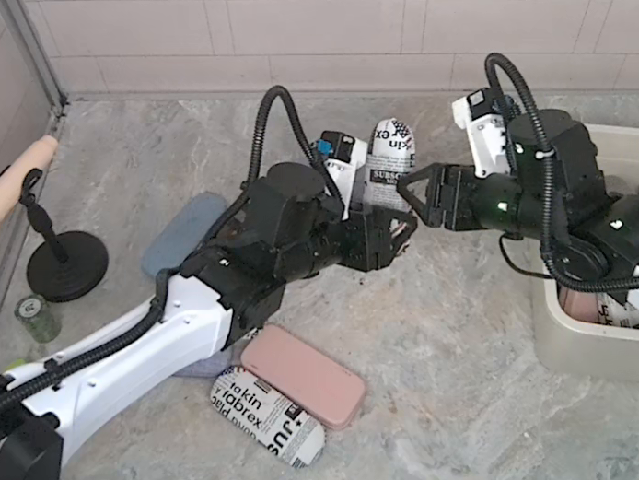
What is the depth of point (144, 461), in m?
0.823
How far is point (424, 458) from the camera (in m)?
0.831
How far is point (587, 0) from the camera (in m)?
1.122
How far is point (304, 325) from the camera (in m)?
0.940
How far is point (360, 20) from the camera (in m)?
1.141
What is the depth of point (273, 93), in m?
0.636
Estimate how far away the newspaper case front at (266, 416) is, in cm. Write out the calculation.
Opposite edges: (213, 381), (319, 452)
Physical span ≈ 15.8 cm
Apparent span = √((319 - 213)² + (452 - 381)²) = 128 px
Focal length ≈ 680 px
Distance from the camera = focal length × physical span / apparent span = 680 × 15.8 / 128 = 83.9 cm
